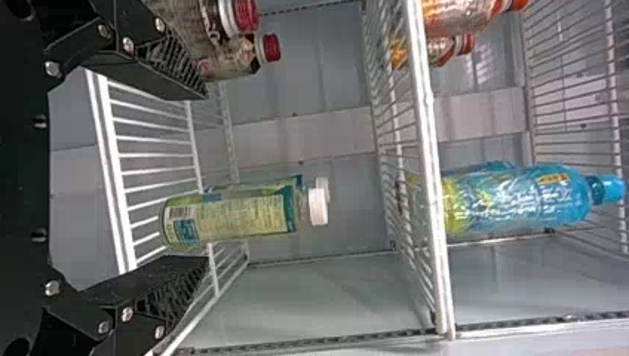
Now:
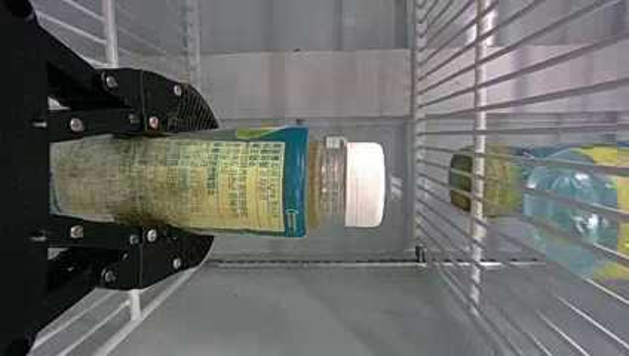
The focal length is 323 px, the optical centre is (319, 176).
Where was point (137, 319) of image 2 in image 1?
[217, 295]
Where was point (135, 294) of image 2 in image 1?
[216, 279]
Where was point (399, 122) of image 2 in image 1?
[370, 156]
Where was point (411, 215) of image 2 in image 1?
[385, 220]
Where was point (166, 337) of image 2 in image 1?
[235, 303]
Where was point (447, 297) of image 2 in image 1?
[405, 268]
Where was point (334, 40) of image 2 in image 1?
[319, 106]
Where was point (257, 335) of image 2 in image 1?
[287, 298]
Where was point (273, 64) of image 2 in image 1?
[280, 127]
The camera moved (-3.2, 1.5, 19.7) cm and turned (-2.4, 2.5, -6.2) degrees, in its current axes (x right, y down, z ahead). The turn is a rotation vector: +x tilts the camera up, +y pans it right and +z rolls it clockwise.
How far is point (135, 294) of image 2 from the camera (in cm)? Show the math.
Match in image 1: (216, 279)
Lens distortion: small
With the camera's turn undone = (216, 279) rotated by (2.4, -2.5, 6.2) degrees = (192, 253)
Parallax in x = 192 - 135 = 57 px
Pixels from centre = 192 - 319 = -127 px
Depth = (focal length * move right - pixels from centre * move ahead) / parallax = (323 * (-3.2) - (-127) * 19.7) / 57 = (-1033.6 - (-2501.9)) / 57 = 1468.3 / 57 = 25.8 cm
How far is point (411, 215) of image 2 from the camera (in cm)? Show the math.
Match in image 1: (385, 220)
Lens distortion: small
With the camera's turn undone = (385, 220) rotated by (2.4, -2.5, 6.2) degrees = (366, 212)
Parallax in x = 366 - 411 = -45 px
Pixels from centre = 366 - 319 = 47 px
Depth = (focal length * move right - pixels from centre * move ahead) / parallax = (323 * (-3.2) - 47 * 19.7) / (-45) = (-1033.6 - 925.9) / (-45) = -1959.5 / (-45) = 43.5 cm
